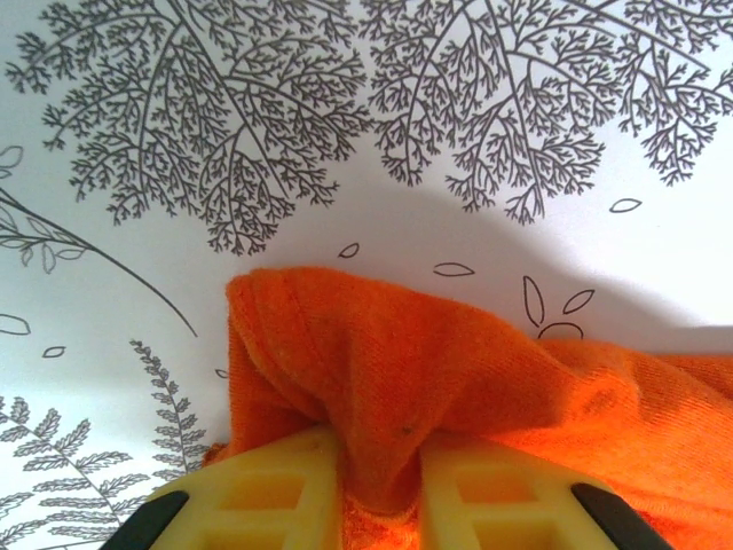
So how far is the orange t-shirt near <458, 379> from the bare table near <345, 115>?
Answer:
4.8 cm.
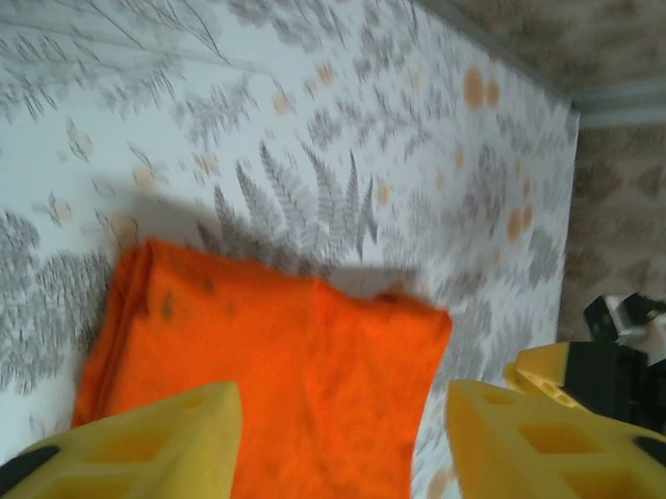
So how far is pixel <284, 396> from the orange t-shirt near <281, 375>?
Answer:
1.5 cm.
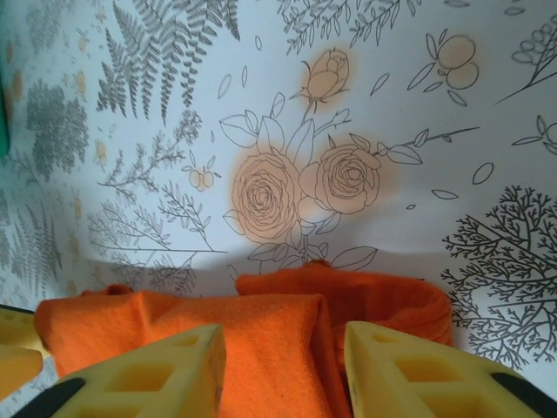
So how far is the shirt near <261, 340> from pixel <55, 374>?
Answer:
33.5 cm.
